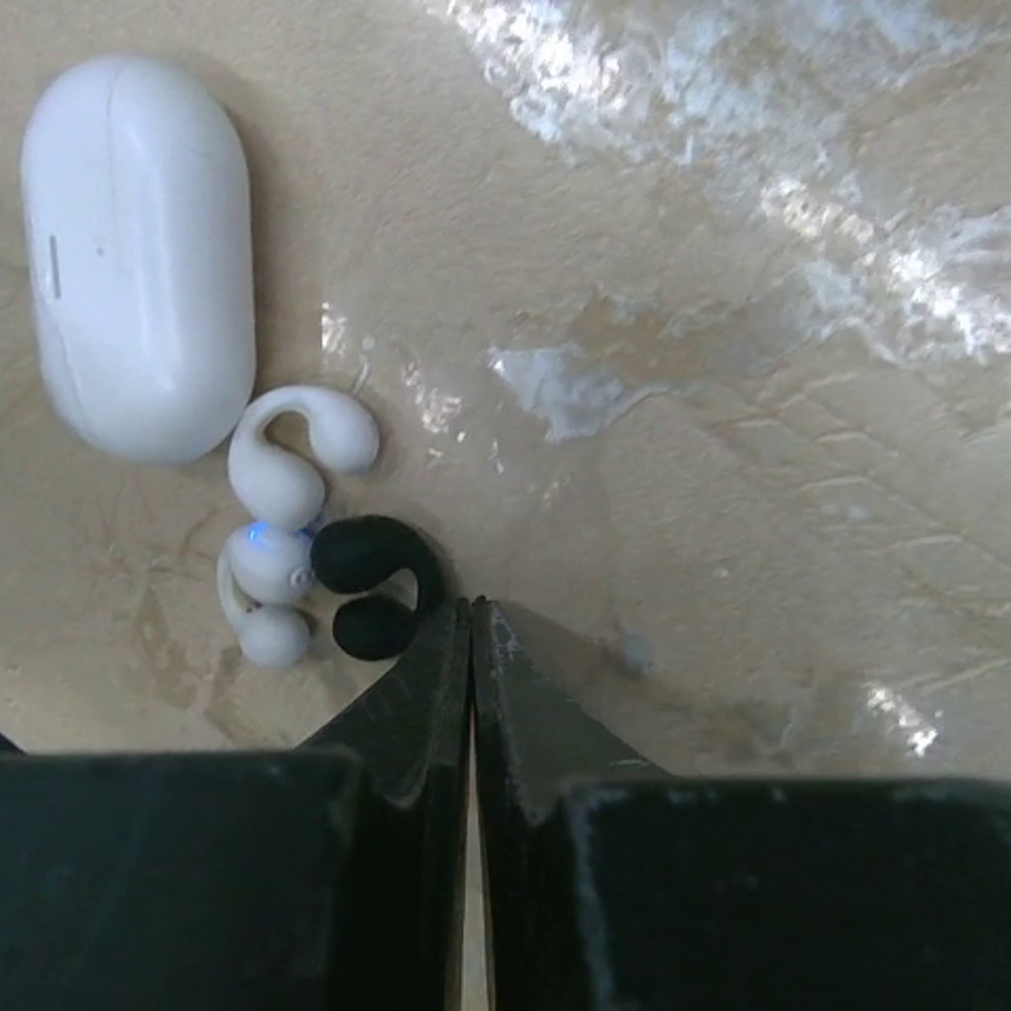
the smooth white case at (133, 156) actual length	2.5 in
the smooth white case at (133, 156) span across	1.4 in
